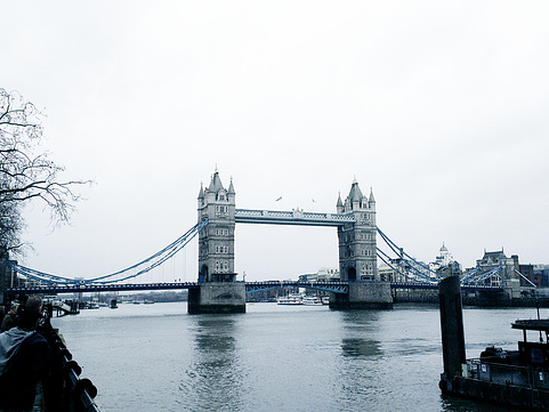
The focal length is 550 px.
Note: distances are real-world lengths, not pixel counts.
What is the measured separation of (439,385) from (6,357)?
14.9 meters

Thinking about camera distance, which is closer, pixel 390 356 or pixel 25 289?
pixel 390 356

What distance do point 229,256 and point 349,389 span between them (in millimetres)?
61726

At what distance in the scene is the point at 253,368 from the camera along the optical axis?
892 inches

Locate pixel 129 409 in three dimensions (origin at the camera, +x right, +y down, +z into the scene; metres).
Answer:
(-4.05, 5.68, 15.58)

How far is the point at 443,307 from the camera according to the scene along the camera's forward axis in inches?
666

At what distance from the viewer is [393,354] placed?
25744mm

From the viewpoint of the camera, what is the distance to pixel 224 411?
15127 mm

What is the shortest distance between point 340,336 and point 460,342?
20833mm

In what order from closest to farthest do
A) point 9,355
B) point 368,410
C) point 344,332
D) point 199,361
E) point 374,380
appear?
1. point 9,355
2. point 368,410
3. point 374,380
4. point 199,361
5. point 344,332

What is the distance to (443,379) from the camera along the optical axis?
16.5 meters

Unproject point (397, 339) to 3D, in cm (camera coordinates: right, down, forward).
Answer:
(738, 799, 3297)

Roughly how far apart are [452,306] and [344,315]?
51957 millimetres

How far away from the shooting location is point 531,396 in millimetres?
13544

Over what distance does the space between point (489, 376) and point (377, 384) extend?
4.29m

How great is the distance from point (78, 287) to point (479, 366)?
206ft

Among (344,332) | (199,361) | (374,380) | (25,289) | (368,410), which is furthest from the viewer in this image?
(25,289)

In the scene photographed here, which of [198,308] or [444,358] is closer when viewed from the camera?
[444,358]

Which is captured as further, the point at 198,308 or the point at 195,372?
the point at 198,308

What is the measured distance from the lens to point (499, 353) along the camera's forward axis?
17.7 metres

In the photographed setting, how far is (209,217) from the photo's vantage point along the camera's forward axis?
79.7m

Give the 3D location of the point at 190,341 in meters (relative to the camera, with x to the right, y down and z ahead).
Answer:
(-5.15, 8.30, 33.93)

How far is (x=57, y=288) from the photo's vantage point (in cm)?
6690
